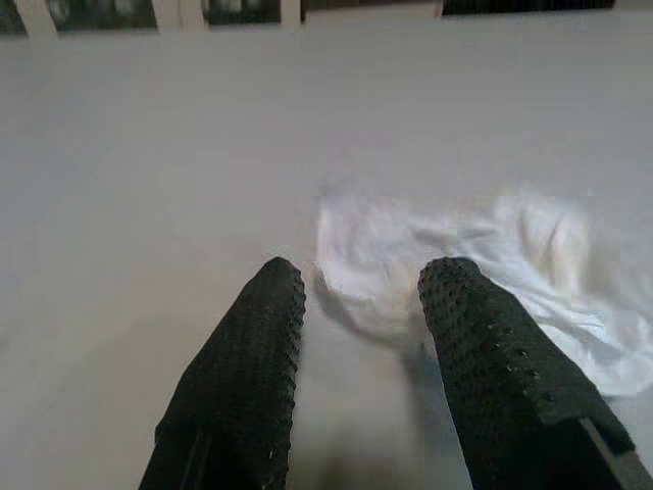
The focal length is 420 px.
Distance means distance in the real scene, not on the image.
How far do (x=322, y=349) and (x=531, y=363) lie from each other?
69 mm

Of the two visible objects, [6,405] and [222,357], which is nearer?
[222,357]

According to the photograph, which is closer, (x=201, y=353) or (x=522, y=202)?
(x=201, y=353)

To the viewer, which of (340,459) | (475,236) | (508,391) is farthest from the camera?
(475,236)

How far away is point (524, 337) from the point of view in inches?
2.59

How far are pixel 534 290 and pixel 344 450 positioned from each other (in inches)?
2.81

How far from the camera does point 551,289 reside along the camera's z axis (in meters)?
0.125

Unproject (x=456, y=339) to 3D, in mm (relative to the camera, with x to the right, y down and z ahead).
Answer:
(24, 18, 81)

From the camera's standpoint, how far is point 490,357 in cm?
6.7

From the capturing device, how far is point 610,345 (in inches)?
4.28

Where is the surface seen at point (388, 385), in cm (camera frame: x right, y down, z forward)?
(1.6, 3.9, 11.4)

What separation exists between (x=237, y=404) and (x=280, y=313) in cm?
2.1

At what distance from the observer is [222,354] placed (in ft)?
0.222

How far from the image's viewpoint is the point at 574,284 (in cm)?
12.7

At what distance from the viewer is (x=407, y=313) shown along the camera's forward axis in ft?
0.402

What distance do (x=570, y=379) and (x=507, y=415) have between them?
11 millimetres

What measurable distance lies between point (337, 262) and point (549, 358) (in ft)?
0.258

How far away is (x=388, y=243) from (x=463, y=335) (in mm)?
65

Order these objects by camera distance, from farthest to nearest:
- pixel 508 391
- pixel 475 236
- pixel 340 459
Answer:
pixel 475 236 > pixel 340 459 > pixel 508 391

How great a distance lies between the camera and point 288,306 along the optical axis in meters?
0.084

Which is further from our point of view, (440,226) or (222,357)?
(440,226)

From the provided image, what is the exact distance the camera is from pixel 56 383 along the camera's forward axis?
0.385ft

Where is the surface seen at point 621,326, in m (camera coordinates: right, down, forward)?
(0.081, 0.023, 0.115)
